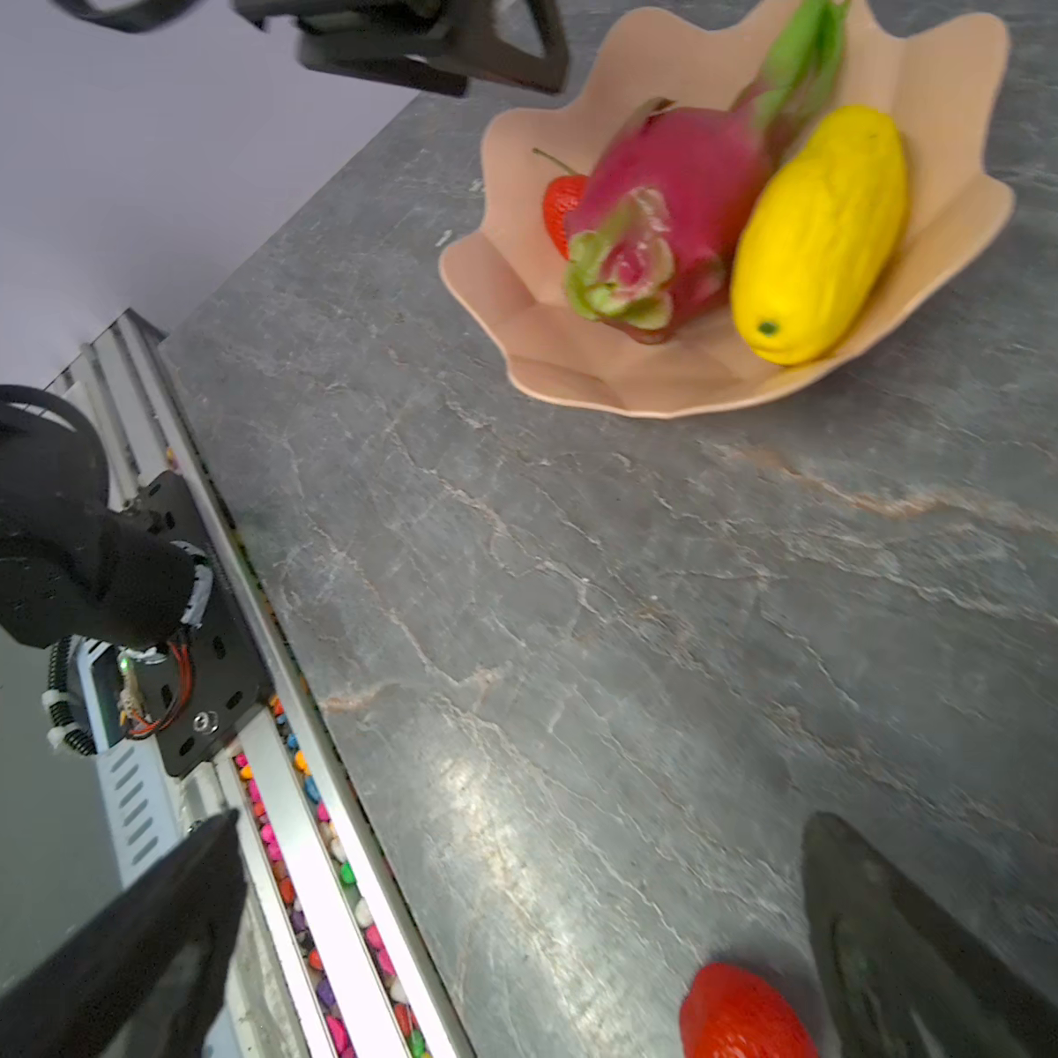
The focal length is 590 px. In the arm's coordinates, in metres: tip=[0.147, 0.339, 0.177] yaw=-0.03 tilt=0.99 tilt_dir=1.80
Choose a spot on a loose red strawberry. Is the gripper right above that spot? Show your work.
Loose red strawberry: at (741, 1017)
Where the gripper would land: (669, 839)
Gap right in the picture ≈ 0.020 m
Gap up in the picture ≈ -0.045 m
Picture right, in the arm's axes = (cos(yaw), sin(yaw)) = (cos(-0.03), sin(-0.03)) = (1.000, -0.030)
Picture up, in the arm's axes = (-sin(yaw), cos(yaw)) = (0.030, 1.000)
Move = gap right * picture right + gap up * picture up = 0.020 * (1.000, -0.030) + (-0.045) * (0.030, 1.000) = (0.019, -0.046) m
Target = tip + move = (0.147, 0.339) + (0.019, -0.046) = (0.166, 0.293) m
Length of the move = sqrt(0.019^2 + (-0.046)^2) = 0.050 m
Lined up (within 0.02 m)? 0.050 >= 0.02, so no
